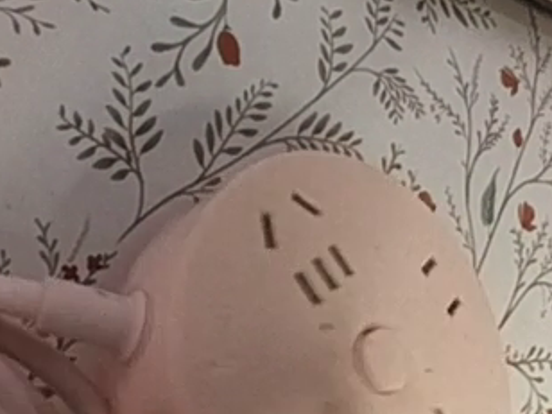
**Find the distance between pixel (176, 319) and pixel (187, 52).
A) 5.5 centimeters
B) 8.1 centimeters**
B

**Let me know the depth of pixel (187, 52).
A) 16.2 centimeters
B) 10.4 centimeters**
A

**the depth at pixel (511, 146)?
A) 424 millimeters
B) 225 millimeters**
B

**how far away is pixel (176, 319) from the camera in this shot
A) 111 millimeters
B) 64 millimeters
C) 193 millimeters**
A

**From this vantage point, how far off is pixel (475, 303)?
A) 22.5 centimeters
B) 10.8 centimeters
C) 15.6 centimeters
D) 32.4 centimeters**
C

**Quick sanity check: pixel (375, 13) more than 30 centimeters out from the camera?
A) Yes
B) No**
B

